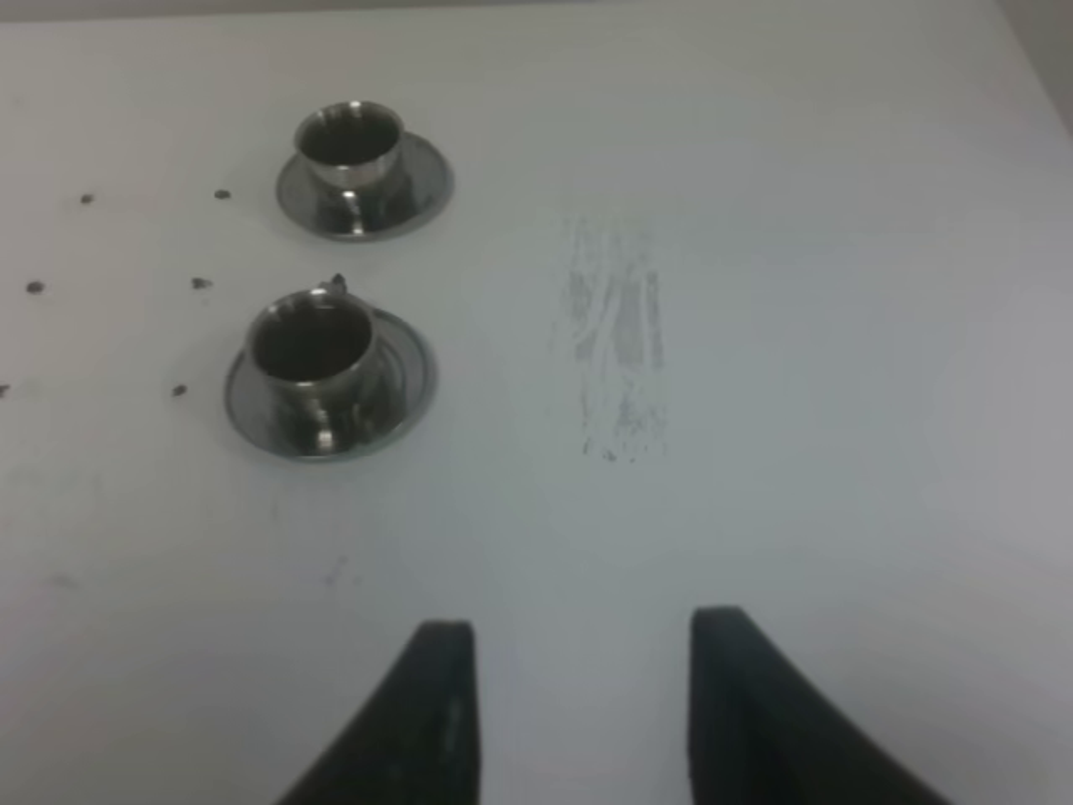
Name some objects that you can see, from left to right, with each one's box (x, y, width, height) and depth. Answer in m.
- metal saucer: [225, 310, 211, 151], 0.467 m
- metal cup: [245, 283, 137, 171], 0.457 m
- metal saucer: [277, 132, 176, 110], 0.557 m
- metal cup: [295, 101, 109, 94], 0.552 m

